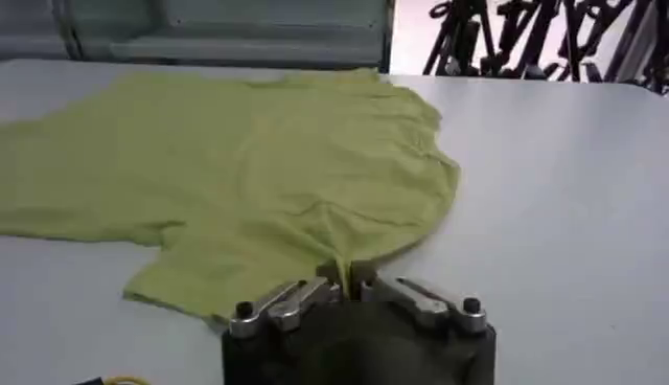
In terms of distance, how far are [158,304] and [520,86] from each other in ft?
1.977

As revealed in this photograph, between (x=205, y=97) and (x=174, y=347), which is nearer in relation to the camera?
(x=174, y=347)

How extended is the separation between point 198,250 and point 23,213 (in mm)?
166

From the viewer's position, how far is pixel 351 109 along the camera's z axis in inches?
17.97

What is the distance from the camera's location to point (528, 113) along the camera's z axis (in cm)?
46.7

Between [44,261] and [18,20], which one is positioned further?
[18,20]

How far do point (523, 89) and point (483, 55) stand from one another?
747 millimetres

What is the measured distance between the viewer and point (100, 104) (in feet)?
1.532

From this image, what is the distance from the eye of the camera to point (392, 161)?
344 mm

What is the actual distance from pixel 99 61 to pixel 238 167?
1.071m

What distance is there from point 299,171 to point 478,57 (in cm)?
112.4

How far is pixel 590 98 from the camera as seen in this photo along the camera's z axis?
521 mm

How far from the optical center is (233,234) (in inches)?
10.43

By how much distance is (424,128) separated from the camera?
413 millimetres

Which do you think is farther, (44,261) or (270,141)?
(270,141)

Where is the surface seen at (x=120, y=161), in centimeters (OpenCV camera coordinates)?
(-22.4, -3.7, 35.0)

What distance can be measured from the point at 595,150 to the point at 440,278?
0.288 meters

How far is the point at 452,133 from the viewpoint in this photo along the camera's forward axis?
0.415m

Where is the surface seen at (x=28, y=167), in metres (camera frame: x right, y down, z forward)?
(-0.309, -0.030, 0.337)

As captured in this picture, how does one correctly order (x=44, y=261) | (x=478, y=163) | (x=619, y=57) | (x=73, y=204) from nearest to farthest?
(x=44, y=261)
(x=73, y=204)
(x=478, y=163)
(x=619, y=57)

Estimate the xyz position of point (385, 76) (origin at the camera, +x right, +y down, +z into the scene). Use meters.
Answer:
(0.085, -0.214, 0.605)

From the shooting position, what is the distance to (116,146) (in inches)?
14.70

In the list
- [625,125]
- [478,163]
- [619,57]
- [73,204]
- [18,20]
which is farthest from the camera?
[18,20]
